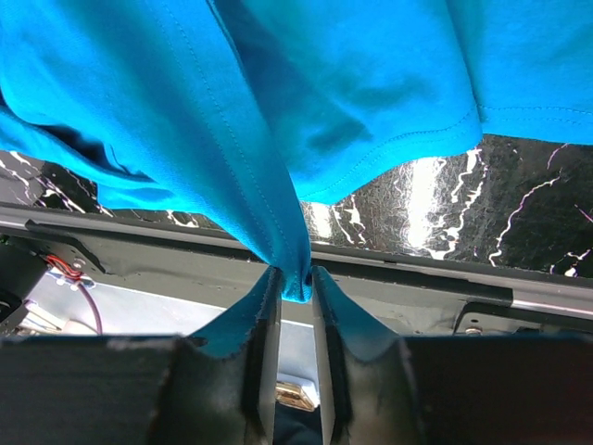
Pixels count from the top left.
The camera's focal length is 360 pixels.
1. Tell me the along-axis distance from the gripper's tips to the cloth near (225, 110). I need it in mm. No need to be exact.
39
2. I need to line up with the cloth near (225, 110). How far sideways, in mm? No need to be exact.
26 to the left
